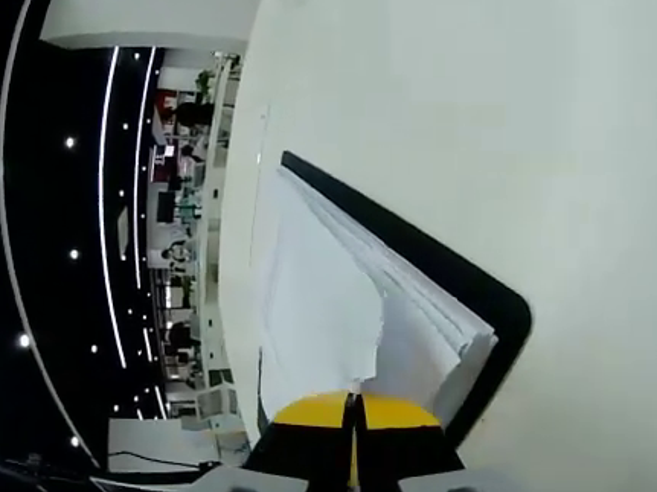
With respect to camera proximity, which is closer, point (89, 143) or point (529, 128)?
point (529, 128)

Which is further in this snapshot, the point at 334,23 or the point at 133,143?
the point at 133,143

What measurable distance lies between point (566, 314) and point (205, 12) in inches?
113.83

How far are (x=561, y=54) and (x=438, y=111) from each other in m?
0.066

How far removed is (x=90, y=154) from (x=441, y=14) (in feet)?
18.043

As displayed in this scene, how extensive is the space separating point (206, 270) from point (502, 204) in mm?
2840

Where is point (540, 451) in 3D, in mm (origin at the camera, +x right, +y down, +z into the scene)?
(72, 71, 76)

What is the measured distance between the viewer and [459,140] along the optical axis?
0.121 meters

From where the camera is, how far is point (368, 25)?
0.190 metres

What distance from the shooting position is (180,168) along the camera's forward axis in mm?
4562

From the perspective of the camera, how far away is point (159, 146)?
4516mm

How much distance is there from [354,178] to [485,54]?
11.8 centimetres

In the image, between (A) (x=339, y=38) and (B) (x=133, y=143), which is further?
(B) (x=133, y=143)

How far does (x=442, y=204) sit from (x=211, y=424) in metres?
3.859

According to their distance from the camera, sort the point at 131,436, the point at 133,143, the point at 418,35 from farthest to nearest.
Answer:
the point at 133,143 > the point at 131,436 > the point at 418,35

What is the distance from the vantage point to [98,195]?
13.581ft

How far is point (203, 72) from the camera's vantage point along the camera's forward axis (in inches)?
185.20

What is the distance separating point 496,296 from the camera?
10.2cm

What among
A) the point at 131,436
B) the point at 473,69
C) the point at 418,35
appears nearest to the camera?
the point at 473,69

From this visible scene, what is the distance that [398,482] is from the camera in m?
0.056

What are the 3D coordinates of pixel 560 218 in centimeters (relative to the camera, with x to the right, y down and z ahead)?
(7.2, -0.9, 8.1)

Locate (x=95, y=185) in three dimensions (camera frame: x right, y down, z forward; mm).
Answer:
(-3726, -994, 4087)

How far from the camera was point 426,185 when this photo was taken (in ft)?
0.465
